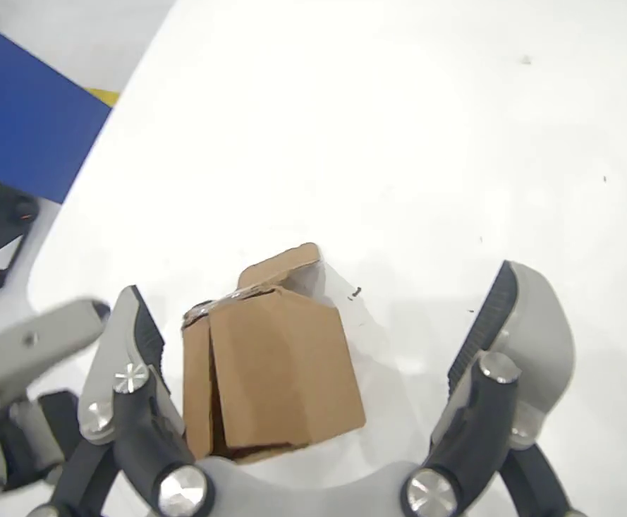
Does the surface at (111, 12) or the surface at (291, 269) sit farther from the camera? the surface at (111, 12)
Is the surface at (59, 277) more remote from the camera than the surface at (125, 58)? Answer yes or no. no
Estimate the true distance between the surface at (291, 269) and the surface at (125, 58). about 256.6cm
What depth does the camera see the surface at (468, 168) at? about 23.7cm
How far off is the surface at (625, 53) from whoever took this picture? about 21.4cm
